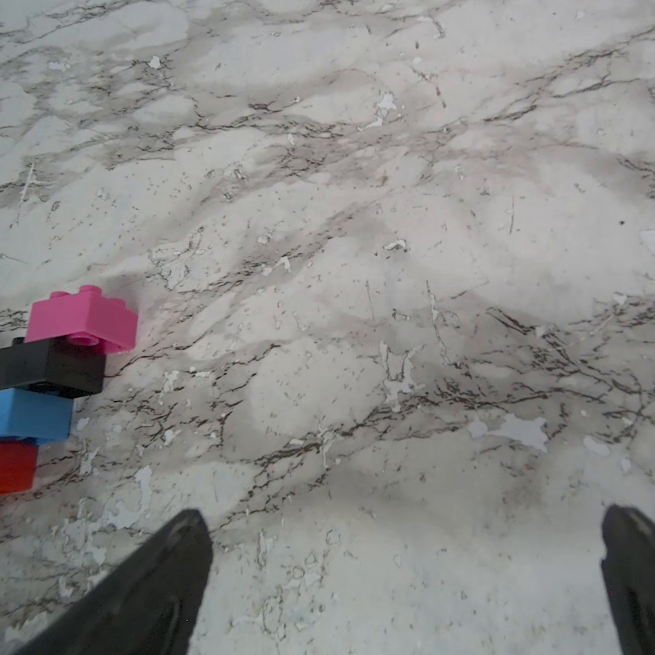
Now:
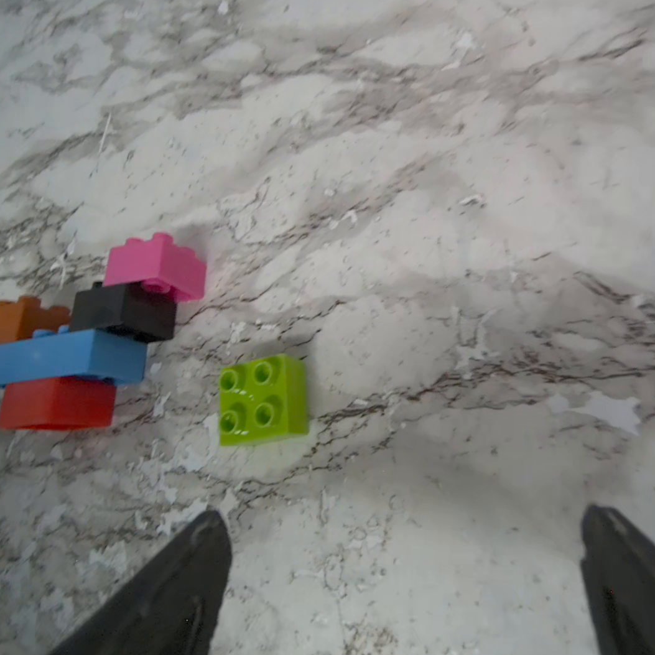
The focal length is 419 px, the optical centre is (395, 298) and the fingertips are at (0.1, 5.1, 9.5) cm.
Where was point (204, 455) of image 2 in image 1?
[135, 510]
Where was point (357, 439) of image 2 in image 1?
[294, 478]
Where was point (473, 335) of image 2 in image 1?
[400, 370]
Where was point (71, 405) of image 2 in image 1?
out of view
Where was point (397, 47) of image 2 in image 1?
[324, 106]
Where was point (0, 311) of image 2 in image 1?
out of view
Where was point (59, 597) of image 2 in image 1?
out of view
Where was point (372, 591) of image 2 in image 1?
[311, 628]
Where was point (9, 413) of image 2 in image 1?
out of view
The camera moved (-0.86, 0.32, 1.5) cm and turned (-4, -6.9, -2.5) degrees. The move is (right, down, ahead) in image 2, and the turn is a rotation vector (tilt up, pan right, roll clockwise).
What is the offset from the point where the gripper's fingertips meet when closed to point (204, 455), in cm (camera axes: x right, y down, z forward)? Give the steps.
Same point in image 1: (135, 510)
Lens distortion: small
Without the rotation = (135, 510) rotated by (4, 6.9, 2.5) degrees = (199, 453)
Disparity in x = 199 - 204 = -5 px, too small to triangulate
Depth by eye ~ 19.5 cm
Right of the camera ~ -9.0 cm
Down from the camera ~ 6.8 cm
Offset = (right, down, depth) - fingertips = (-9.0, 6.8, 19.5) - (0.1, 5.1, 9.5) = (-9.1, 1.7, 10.0) cm
If I closed now, would that point be between the fingertips? no
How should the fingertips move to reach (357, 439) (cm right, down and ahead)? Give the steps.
Same point in image 1: (294, 478)
Lens distortion: small
Without the rotation = (294, 478) rotated by (4, 6.9, 2.5) degrees = (341, 438)
Disparity in x = 341 - 357 = -16 px
Pixels from centre = 341 - 395 = -54 px
Depth = (focal length * move right - pixels from centre * move ahead) / disparity = (419 * (-0.86) - (-54) * 1.5) / (-16) = (-360.34 - (-81)) / (-16) = -279.34 / (-16) = 17.5 cm
Right of the camera ~ -1.6 cm
Down from the camera ~ 5.5 cm
Offset = (right, down, depth) - fingertips = (-1.6, 5.5, 17.5) - (0.1, 5.1, 9.5) = (-1.7, 0.4, 8.0) cm
If I closed now, would that point be between the fingertips? no
